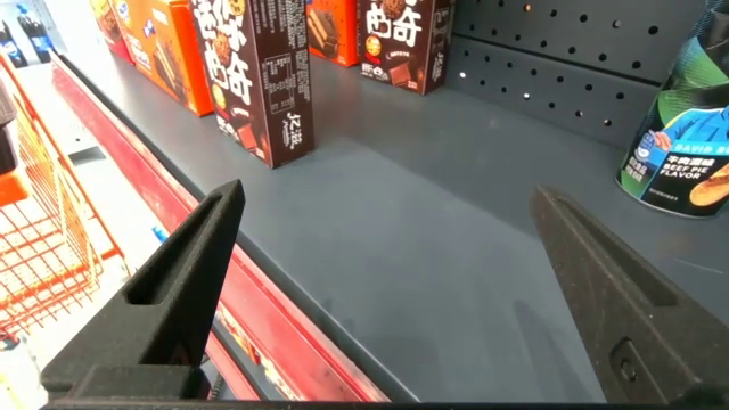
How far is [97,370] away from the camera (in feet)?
0.199

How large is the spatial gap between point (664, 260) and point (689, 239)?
0.126ft

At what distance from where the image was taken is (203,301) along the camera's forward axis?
0.090 metres

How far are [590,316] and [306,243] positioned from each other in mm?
189

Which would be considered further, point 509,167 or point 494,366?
point 509,167

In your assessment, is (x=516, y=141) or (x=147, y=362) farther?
(x=516, y=141)

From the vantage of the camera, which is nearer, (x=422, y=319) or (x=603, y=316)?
(x=603, y=316)

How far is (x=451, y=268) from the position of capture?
0.797ft

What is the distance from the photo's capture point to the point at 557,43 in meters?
0.362

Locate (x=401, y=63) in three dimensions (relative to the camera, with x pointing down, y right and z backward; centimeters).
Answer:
(-16.6, 4.5, -43.5)

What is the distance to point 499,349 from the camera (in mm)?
203

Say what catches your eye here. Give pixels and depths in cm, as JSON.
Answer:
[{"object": "shelf", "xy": [433, 238], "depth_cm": 26.2}, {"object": "green can", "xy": [684, 136], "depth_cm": 26.3}]

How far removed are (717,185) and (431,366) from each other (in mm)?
256

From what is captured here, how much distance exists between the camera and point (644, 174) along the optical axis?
11.49 inches

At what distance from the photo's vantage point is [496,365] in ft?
0.646

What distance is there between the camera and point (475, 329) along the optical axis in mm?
212

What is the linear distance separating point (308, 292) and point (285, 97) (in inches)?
6.01

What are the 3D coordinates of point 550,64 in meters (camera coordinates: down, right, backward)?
(-0.143, 0.192, -0.374)
